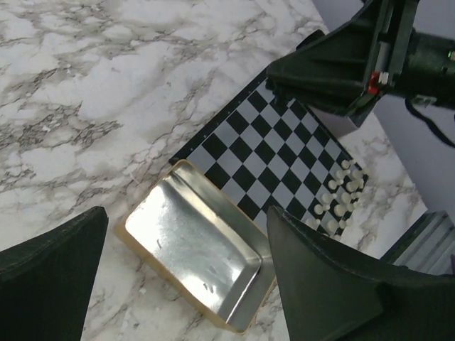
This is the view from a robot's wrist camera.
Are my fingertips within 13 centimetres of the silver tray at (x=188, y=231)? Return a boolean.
false
